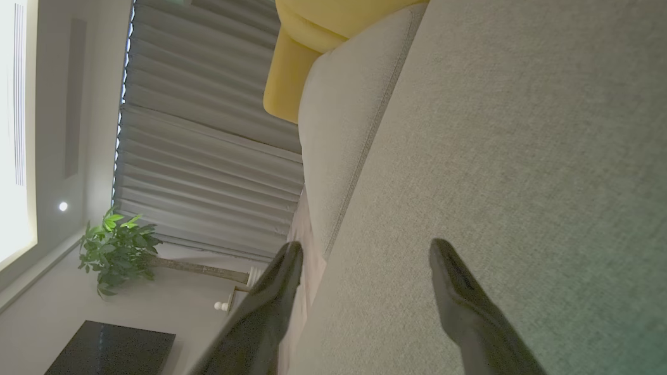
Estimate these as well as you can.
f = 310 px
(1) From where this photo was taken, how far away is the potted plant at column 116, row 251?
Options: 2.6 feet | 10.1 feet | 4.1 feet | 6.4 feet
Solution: 10.1 feet
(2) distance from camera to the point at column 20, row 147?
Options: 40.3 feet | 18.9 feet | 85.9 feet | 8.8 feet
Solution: 8.8 feet
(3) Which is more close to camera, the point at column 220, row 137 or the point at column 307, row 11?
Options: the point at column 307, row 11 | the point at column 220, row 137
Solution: the point at column 307, row 11
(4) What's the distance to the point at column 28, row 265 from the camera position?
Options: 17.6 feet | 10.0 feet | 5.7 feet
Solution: 10.0 feet
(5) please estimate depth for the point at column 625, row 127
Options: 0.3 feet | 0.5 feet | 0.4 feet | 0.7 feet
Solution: 0.4 feet
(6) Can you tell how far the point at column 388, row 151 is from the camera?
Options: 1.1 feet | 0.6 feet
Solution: 1.1 feet
